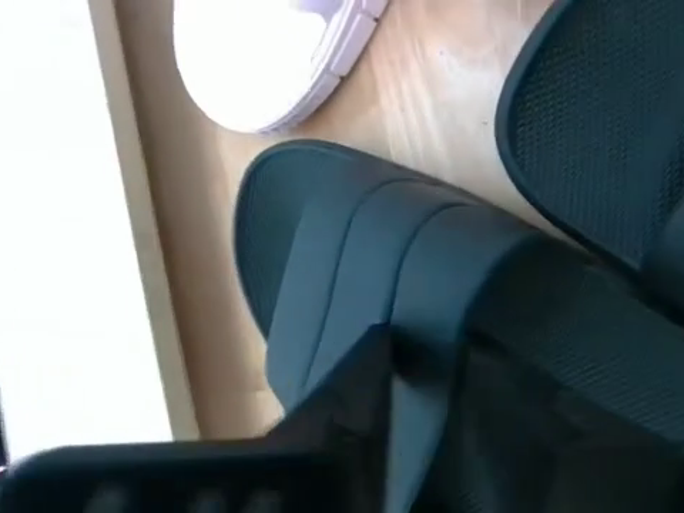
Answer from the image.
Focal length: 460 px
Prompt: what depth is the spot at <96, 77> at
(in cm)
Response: 22.0 cm, roughly.

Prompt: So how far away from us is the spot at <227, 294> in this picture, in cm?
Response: The spot at <227, 294> sits about 24.0 cm away.

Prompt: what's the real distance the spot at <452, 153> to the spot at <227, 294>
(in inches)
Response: roughly 5.4 in

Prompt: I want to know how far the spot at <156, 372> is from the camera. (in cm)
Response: Estimated at 20.1 cm.

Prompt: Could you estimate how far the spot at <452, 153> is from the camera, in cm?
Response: 15.7 cm or so.

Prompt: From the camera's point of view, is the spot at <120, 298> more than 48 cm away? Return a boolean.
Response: false

